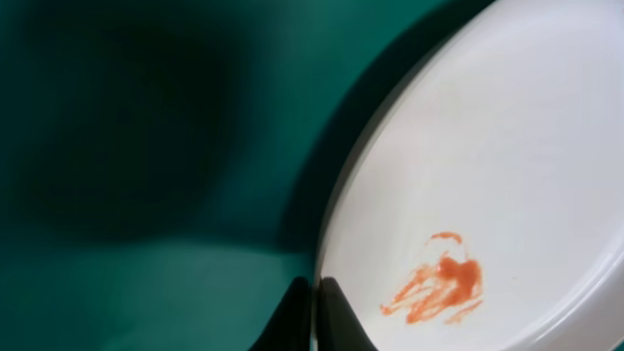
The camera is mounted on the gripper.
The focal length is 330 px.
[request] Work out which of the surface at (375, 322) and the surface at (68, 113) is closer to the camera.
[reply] the surface at (68, 113)
